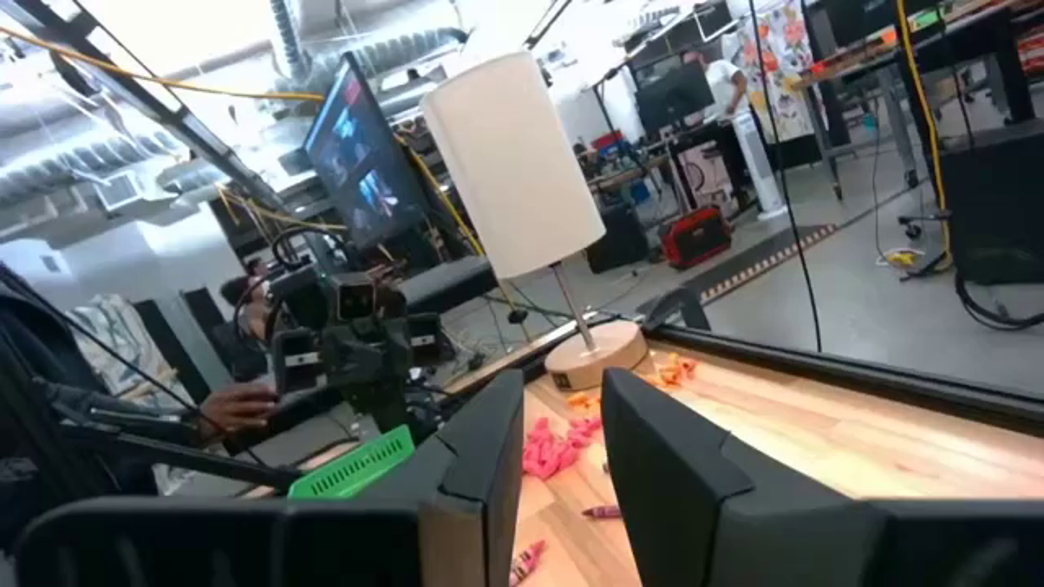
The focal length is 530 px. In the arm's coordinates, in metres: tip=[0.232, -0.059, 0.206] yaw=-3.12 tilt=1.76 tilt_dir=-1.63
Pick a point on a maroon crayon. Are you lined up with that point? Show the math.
Maroon crayon: at (604, 512)
Spot straight below the gripper: below the picture
Offset right in the picture ~ -0.028 m
Offset up in the picture ~ 0.291 m
Picture right, in the arm's axes = (cos(yaw), sin(yaw)) = (cos(-3.12), sin(-3.12)) = (-1.000, -0.022)
Picture up, in the arm's axes = (-sin(yaw), cos(yaw)) = (0.022, -1.000)
Move = offset right * picture right + offset up * picture up = -0.028 * (-1.000, -0.022) + 0.291 * (0.022, -1.000) = (0.034, -0.290) m
Goal = tip + move = (0.232, -0.059) + (0.034, -0.290) = (0.266, -0.349) m
Distance to move = sqrt(0.034**2 + (-0.290)**2) = 0.292 m
Lined up (within 0.02 m)? 0.292 >= 0.02, so no
